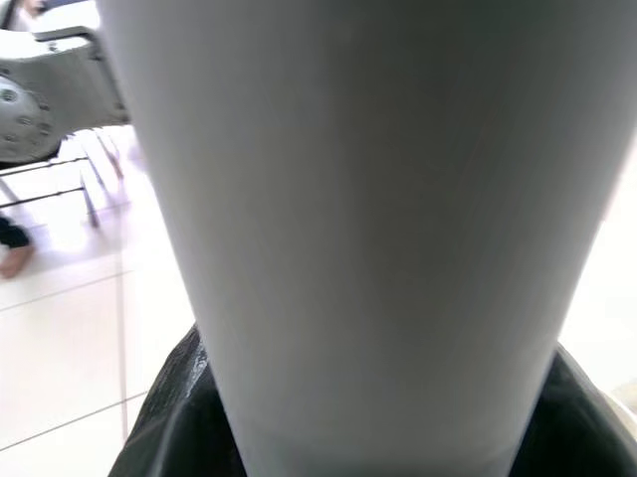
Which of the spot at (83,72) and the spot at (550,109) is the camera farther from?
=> The spot at (83,72).
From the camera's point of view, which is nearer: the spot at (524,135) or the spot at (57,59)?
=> The spot at (524,135).
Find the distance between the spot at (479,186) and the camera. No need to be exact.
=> 0.04 metres.
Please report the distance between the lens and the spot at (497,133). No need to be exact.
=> 0.04 metres.
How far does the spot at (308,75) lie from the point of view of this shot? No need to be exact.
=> 0.04 metres.
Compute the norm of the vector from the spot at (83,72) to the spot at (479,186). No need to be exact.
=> 0.23 metres.
